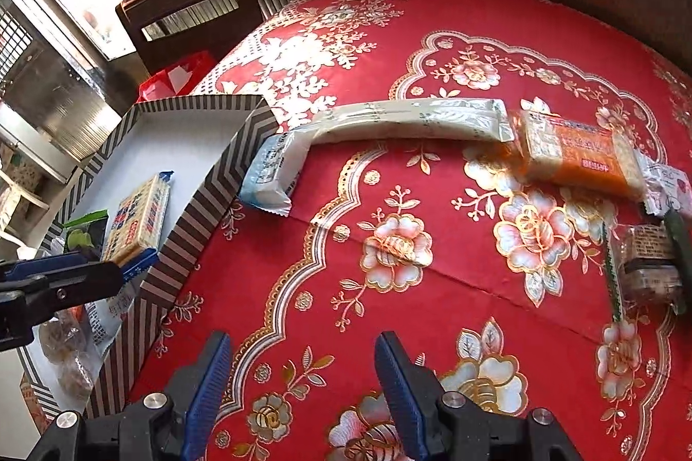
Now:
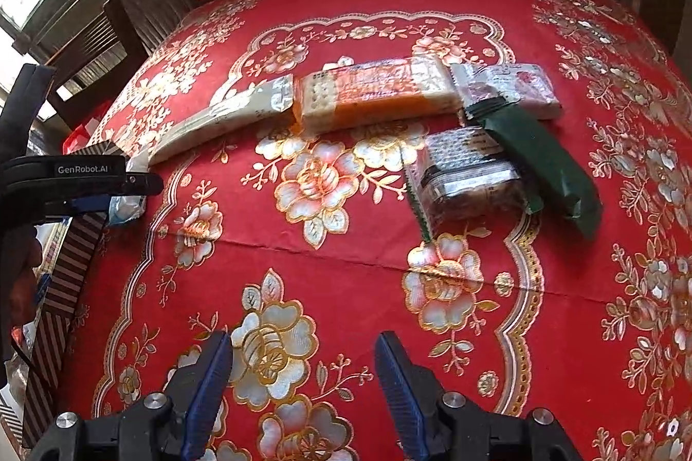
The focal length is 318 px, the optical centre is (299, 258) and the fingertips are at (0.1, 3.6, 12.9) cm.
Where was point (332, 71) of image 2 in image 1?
[546, 116]
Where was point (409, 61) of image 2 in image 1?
[610, 138]
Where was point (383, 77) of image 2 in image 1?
[593, 146]
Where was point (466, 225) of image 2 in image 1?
[637, 311]
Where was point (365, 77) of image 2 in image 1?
[579, 138]
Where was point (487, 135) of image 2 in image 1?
[669, 241]
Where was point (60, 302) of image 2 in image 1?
[161, 288]
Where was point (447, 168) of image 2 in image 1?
[646, 263]
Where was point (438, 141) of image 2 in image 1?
[640, 233]
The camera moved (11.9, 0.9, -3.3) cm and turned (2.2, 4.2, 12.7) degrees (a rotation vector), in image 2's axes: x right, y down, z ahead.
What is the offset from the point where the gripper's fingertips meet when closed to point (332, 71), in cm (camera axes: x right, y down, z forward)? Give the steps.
In image 1: (546, 116)
Lens distortion: too large to triangulate
Estimated depth ≈ 21.2 cm
Right of the camera ≈ 2.6 cm
Down from the camera ≈ -14.3 cm
Offset = (right, down, depth) - fingertips = (2.6, -14.3, 21.2) - (0.1, 3.6, 12.9) = (2.5, -17.9, 8.3) cm
Is that point where the fingertips would close? no
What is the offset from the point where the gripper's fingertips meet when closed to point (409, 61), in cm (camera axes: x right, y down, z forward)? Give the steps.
In image 1: (610, 138)
Lens distortion: too large to triangulate
Estimated depth ≈ 18.8 cm
Right of the camera ≈ 8.0 cm
Down from the camera ≈ -14.2 cm
Offset = (right, down, depth) - fingertips = (8.0, -14.2, 18.8) - (0.1, 3.6, 12.9) = (7.9, -17.8, 5.9) cm
Is that point where the fingertips would close? no
